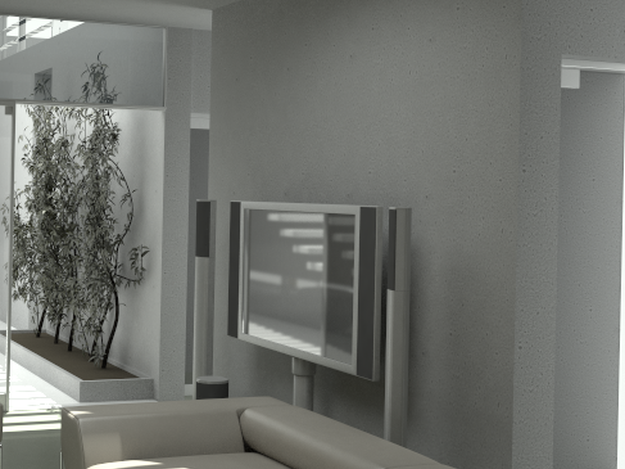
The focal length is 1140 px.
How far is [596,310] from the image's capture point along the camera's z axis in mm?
5037

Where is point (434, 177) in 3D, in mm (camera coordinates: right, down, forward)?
(534, -251, 5114)

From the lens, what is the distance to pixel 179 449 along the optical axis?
4779 mm

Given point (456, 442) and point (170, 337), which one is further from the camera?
point (170, 337)

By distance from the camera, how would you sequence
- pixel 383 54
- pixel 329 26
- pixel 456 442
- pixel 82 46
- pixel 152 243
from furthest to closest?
pixel 152 243 → pixel 82 46 → pixel 329 26 → pixel 383 54 → pixel 456 442

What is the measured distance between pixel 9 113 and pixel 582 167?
4106mm

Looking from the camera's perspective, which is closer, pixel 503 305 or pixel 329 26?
pixel 503 305

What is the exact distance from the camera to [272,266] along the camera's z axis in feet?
19.8

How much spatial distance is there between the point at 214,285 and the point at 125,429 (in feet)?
8.55

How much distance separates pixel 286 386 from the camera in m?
6.38

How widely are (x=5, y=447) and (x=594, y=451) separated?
11.0 feet

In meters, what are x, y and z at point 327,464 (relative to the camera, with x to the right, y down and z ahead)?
(0.05, 0.85, 4.28)

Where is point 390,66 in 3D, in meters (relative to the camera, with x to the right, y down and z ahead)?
(0.37, -0.80, 5.43)

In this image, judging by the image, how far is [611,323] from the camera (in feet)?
16.7

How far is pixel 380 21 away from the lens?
551 centimetres

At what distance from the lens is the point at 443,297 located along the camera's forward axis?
16.6ft

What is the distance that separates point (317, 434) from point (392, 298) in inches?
26.3

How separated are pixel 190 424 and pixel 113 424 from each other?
0.34 m

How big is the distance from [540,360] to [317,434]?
96 centimetres

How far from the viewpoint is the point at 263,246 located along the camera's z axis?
20.1 feet

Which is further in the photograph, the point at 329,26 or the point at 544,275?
the point at 329,26

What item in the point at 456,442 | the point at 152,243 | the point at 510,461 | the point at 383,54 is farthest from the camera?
the point at 152,243

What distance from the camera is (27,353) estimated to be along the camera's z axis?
9355 mm
